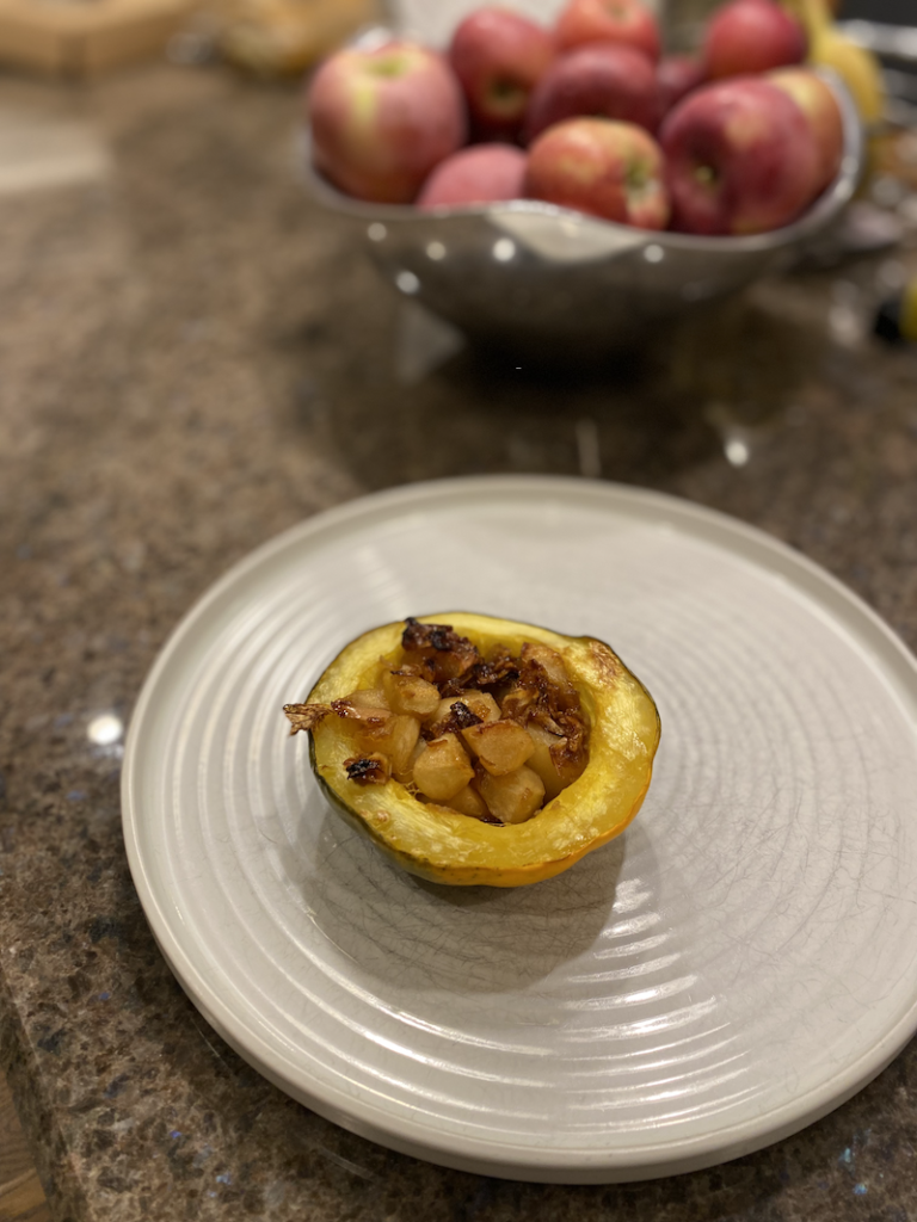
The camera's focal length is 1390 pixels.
### Next, the distance between the browned onion bit @ (437,650) and the red apple @ (385,118).
30.7 cm

### Estimate how far from the lens the browned onion bit @ (437,650) is.
47.5 cm

### How far away from the viewer does the spot at pixel (720,596) sit?
56.0 cm

### For this image, determine the depth of the roasted acorn squash half.
43.4 cm

### Between the red apple @ (385,118) and the spot at pixel (337,995), which is further from where the shot was taken?
the red apple @ (385,118)

### Could you check which is nearer to the camera, the spot at pixel (53,378) or the spot at pixel (770,869)?
the spot at pixel (770,869)

### how far is the roasted acorn squash half @ (450,828) from the spot at pixel (337,995) in real life
6.2 cm

